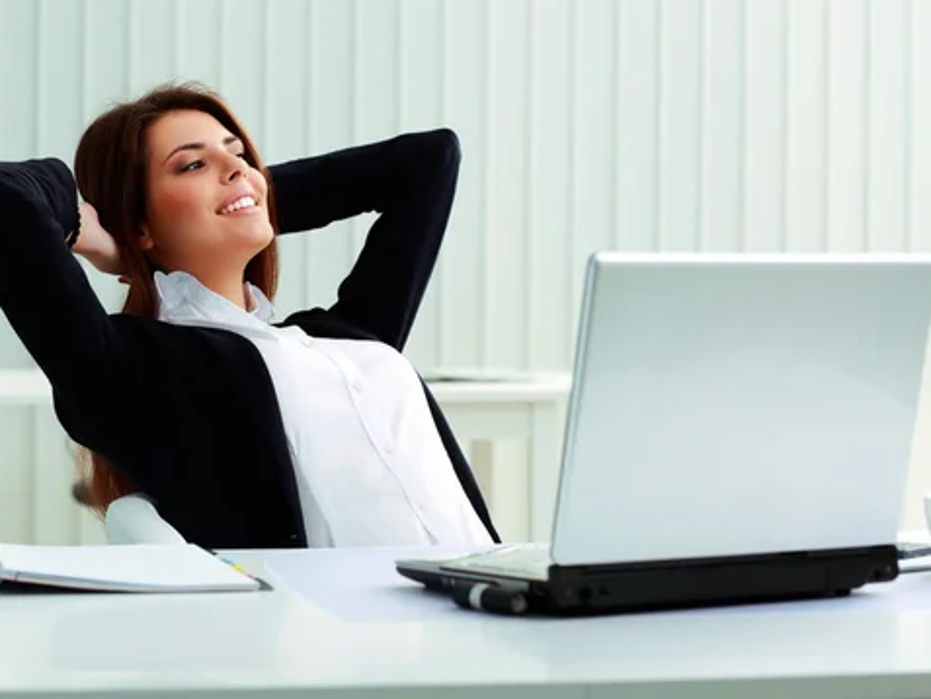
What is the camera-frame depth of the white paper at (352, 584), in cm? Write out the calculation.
Edge pixels: (269, 554), (453, 554)
True span across the view ≈ 18.4 cm
Span in pixels = 453 − 269 = 184 px
Focal length ≈ 3120 px
Depth = focal length × true span / span in pixels = 3120 × 18.4 / 184 = 312.0 cm
